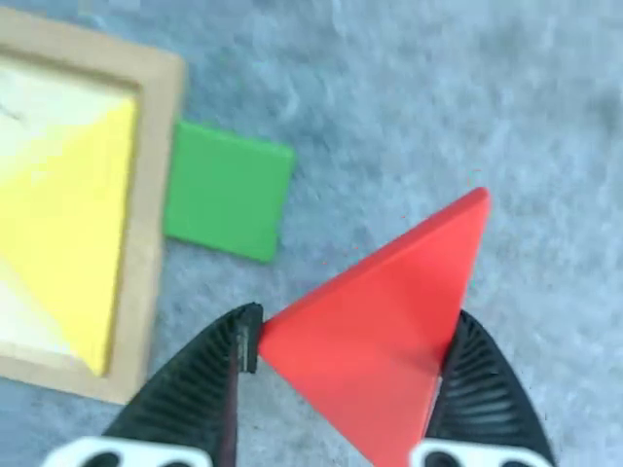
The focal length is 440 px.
**Question:** If this photo were flipped left-to-right, would the green square be to the right or left of the yellow triangle?
**Answer:** Left

**Question:** Would pushing the yellow triangle away from the green square send it rightward in this image?
**Answer:** No

